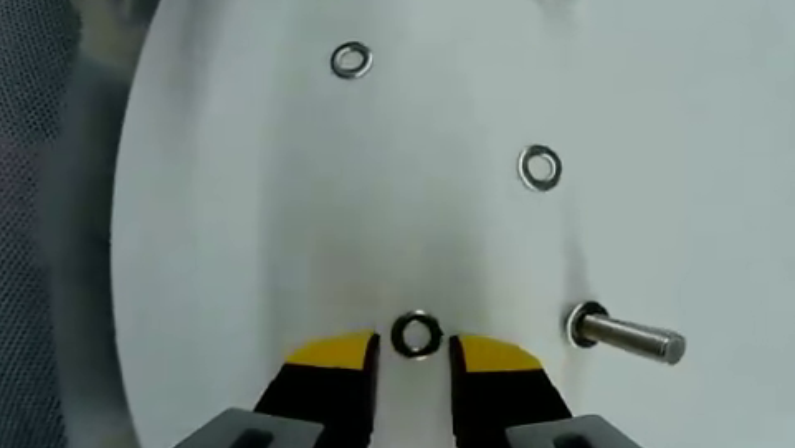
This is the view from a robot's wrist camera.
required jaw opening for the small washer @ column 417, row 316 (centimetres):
1.9
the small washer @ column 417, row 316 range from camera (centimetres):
12.5
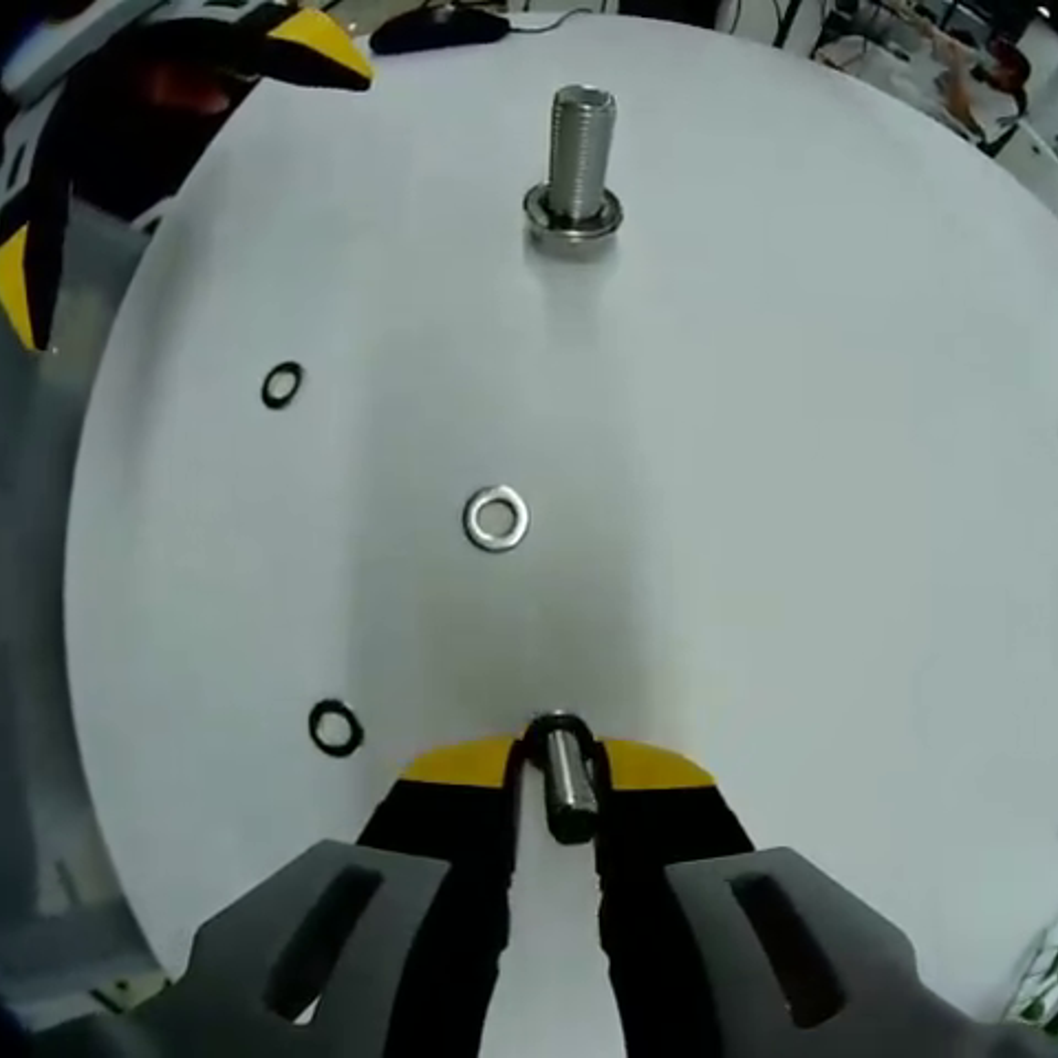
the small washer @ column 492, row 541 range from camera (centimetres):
13.6
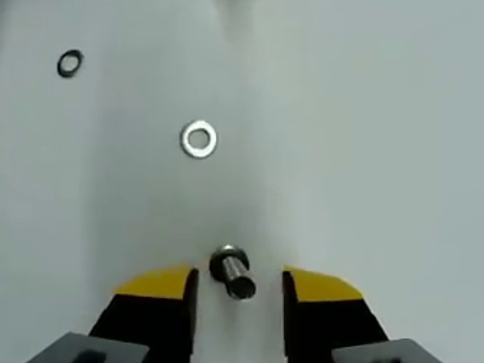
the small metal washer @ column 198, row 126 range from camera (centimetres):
16.3
